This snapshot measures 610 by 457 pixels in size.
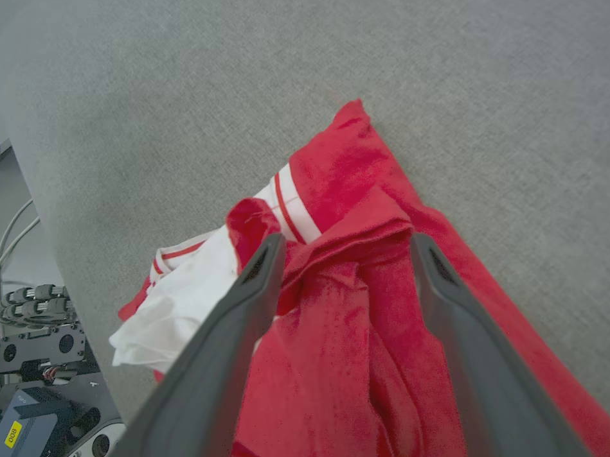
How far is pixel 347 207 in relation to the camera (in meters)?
0.15

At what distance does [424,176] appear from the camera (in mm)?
170

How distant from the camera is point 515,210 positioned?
5.91 inches

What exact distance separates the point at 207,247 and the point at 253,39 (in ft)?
0.57

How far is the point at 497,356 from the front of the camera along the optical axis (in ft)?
0.20

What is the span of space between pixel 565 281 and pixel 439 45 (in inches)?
6.56

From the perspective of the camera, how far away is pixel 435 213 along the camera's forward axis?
148 millimetres

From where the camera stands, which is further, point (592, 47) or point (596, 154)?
point (592, 47)

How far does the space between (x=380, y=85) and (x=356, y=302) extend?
145 millimetres

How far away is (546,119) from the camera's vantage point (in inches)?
6.40

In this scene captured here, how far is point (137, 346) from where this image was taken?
0.536 ft

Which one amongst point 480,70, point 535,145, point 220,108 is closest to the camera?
point 535,145

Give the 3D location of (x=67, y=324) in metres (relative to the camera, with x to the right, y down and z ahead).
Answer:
(-0.327, 0.132, 0.462)

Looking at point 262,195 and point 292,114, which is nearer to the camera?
point 262,195

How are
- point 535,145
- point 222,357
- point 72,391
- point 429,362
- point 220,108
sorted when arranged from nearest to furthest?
1. point 222,357
2. point 429,362
3. point 535,145
4. point 220,108
5. point 72,391

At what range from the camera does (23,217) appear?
78.4cm

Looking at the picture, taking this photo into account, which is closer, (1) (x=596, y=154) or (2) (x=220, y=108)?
(1) (x=596, y=154)

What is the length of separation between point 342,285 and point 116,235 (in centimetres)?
17.7

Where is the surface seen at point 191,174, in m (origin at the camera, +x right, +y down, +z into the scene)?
(-0.077, -0.037, 0.223)

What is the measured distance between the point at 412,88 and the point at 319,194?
101mm

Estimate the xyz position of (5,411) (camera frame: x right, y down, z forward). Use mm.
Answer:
(-402, 246, 442)

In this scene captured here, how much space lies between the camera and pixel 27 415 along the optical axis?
1.342 feet

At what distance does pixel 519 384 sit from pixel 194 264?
0.534ft
